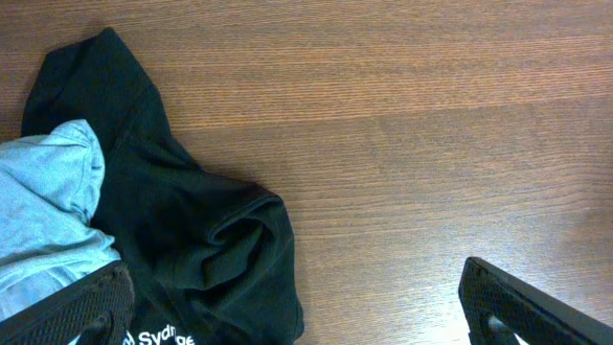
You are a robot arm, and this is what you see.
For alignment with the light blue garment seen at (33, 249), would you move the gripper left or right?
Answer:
left
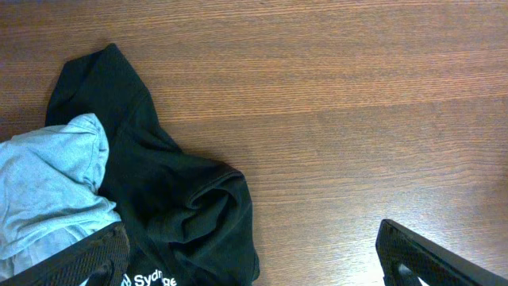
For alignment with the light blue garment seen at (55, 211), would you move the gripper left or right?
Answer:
left
